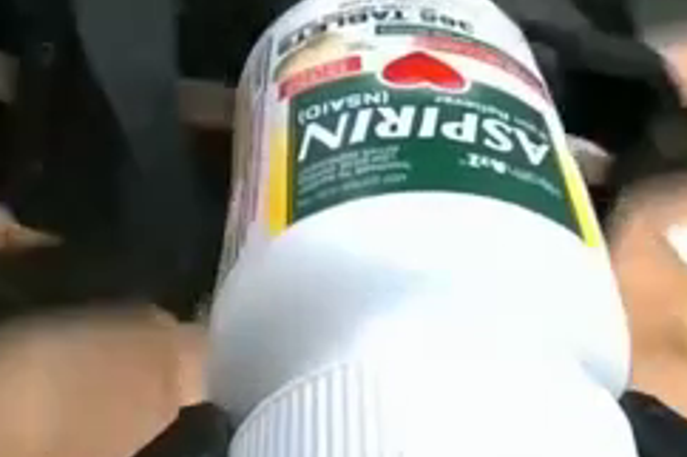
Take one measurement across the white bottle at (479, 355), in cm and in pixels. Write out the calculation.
True size ~ 4.5 cm
Opposite edges: (210, 362), (628, 352)
Apparent size = sqrt((628 - 210)**2 + (362 - 352)**2) = 418 px
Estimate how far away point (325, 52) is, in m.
0.123
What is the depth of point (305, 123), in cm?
11.3
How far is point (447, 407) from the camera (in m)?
0.079
